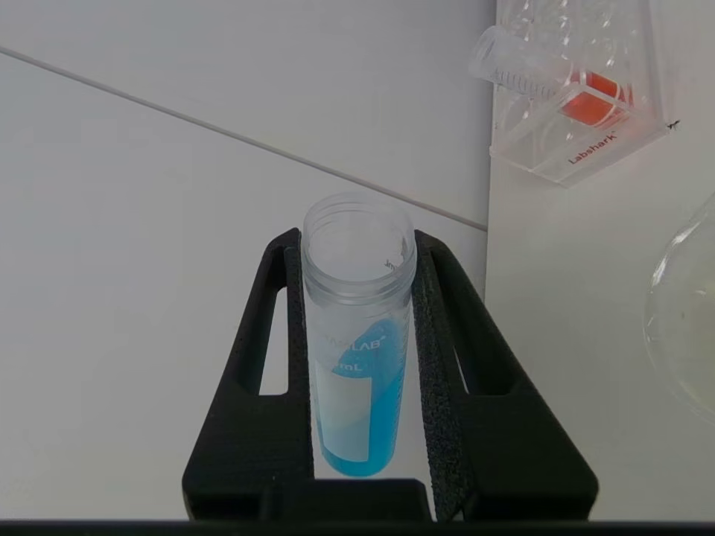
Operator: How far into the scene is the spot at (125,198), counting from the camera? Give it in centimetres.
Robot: 34.8 centimetres
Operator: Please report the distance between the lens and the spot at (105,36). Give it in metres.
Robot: 0.373 metres
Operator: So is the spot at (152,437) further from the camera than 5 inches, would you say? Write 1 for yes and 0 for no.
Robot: 1
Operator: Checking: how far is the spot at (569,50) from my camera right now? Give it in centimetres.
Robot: 32.4 centimetres
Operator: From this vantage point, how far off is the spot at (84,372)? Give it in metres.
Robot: 0.305 metres
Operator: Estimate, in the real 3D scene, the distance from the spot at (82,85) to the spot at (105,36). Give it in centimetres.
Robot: 5.2 centimetres
